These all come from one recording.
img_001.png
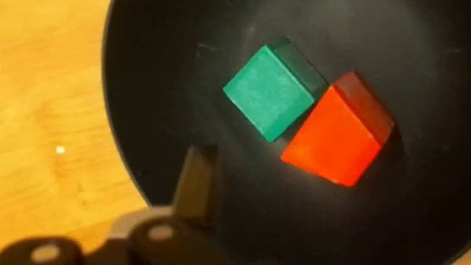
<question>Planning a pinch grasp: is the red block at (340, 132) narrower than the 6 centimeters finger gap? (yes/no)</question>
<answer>yes</answer>
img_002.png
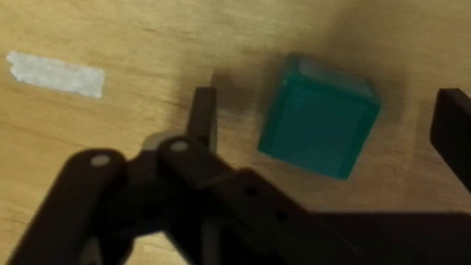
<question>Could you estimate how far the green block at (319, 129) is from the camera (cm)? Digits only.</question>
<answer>15.5</answer>
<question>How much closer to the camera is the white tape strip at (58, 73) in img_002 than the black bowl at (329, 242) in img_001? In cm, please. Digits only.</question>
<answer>9.5</answer>
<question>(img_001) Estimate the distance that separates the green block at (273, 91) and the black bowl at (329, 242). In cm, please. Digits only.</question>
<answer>7.2</answer>
